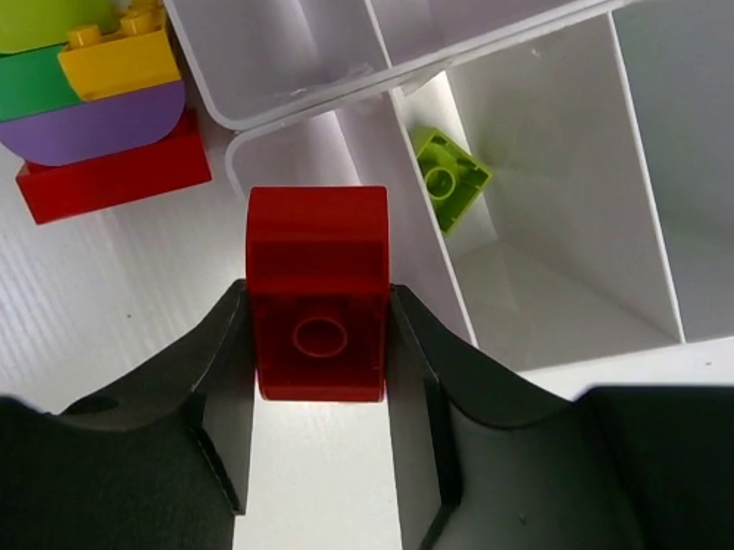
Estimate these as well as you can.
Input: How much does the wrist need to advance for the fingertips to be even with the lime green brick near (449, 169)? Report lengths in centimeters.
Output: 8.4 centimeters
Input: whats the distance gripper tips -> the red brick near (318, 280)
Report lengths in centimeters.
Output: 2.2 centimeters
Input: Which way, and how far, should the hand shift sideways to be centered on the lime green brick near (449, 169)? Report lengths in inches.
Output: 2.0 inches to the right
